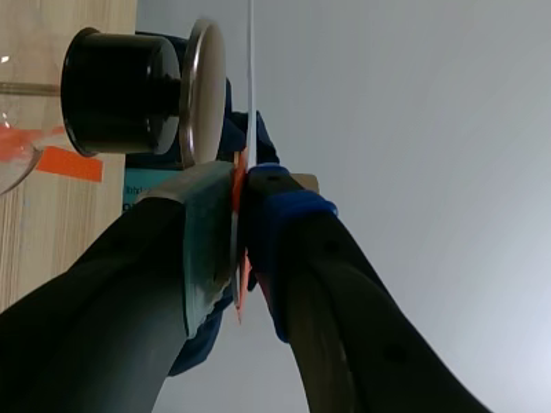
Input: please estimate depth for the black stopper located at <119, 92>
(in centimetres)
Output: 15 centimetres.
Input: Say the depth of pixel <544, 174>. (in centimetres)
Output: 114 centimetres.
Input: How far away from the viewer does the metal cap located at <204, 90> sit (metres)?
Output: 0.16 metres.
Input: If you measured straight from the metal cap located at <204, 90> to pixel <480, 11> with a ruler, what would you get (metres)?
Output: 0.92 metres.
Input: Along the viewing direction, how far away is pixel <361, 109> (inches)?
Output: 42 inches.
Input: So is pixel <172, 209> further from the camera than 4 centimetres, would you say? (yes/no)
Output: Yes.
